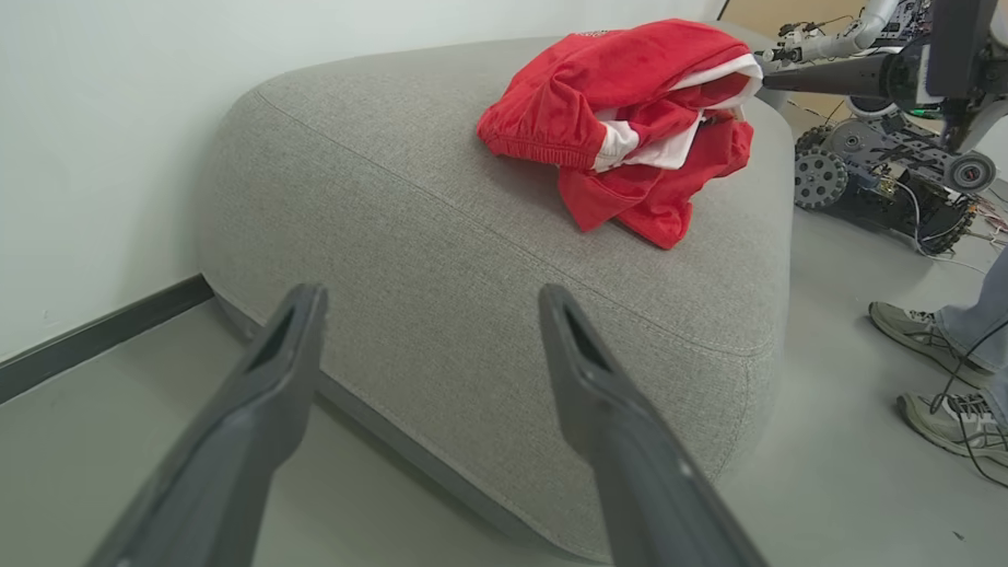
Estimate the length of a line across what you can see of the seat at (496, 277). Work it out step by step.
True span ≈ 53.6 cm
Opposite edges: (194, 188), (781, 361)
Apparent span = √((781 - 194)² + (361 - 188)²) = 612 px
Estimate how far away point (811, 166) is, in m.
1.621
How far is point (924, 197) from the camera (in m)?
1.598
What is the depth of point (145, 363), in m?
0.589
